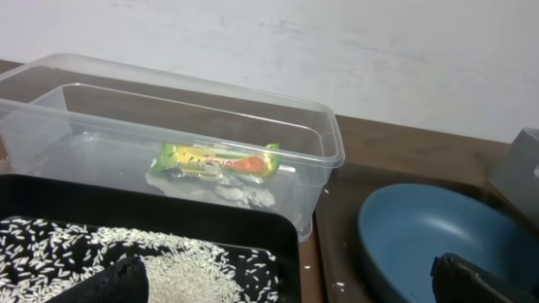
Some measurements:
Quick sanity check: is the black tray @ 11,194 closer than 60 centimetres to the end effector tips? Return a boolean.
True
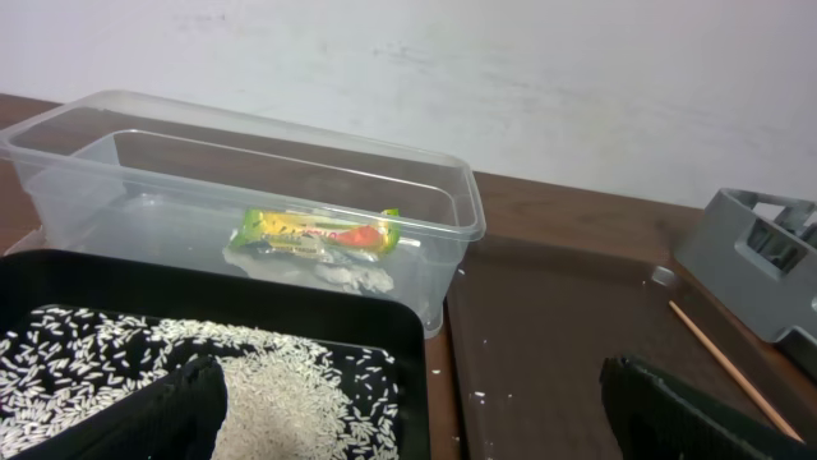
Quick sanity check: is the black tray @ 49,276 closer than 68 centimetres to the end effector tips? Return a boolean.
True
